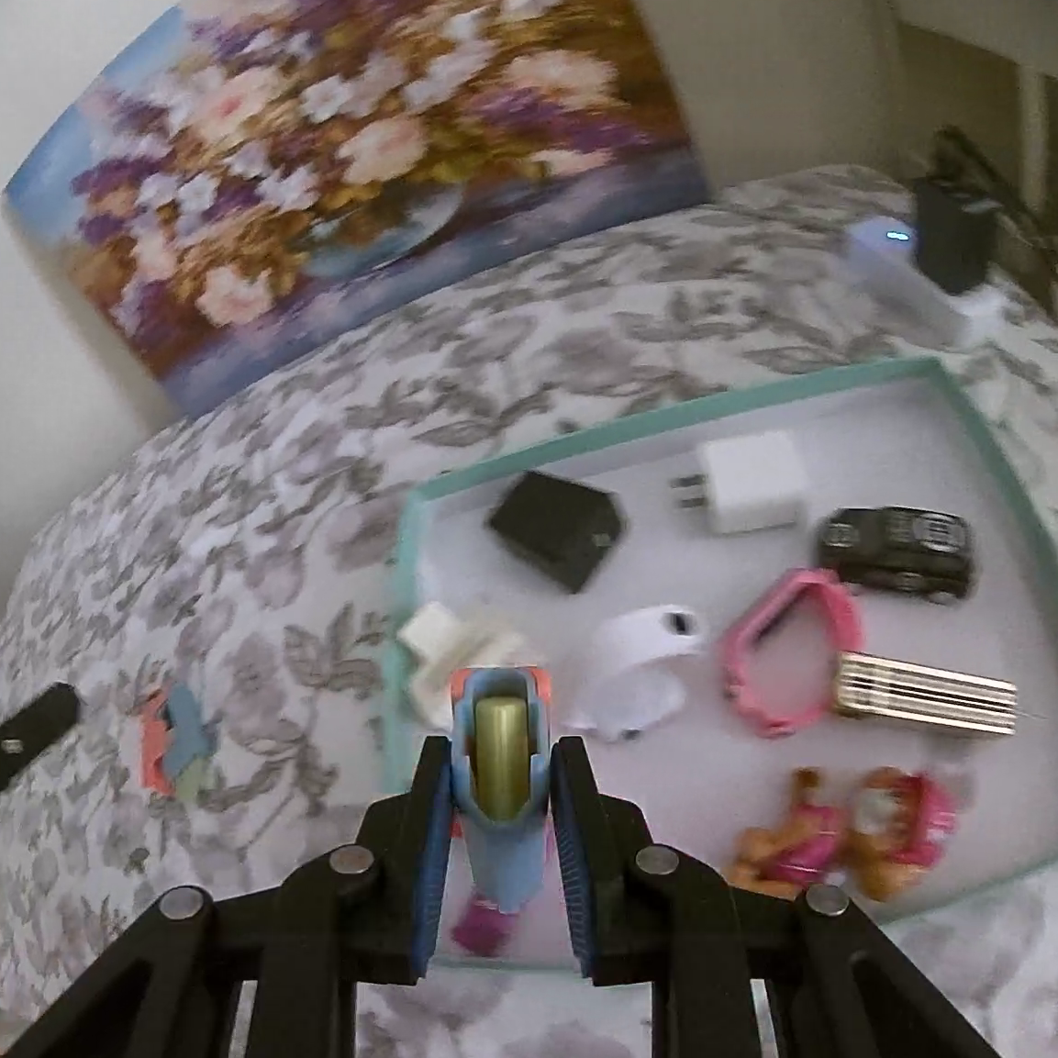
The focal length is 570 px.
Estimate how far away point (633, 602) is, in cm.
24.4
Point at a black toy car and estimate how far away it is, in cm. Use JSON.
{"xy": [899, 550], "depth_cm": 17.6}
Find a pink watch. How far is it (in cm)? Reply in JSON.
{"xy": [796, 664], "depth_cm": 20.1}
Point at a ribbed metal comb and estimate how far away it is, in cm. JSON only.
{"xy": [925, 696], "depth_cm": 15.3}
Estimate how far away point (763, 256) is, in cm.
31.4
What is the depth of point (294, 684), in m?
0.311
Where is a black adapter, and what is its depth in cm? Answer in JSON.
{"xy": [560, 531], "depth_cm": 24.2}
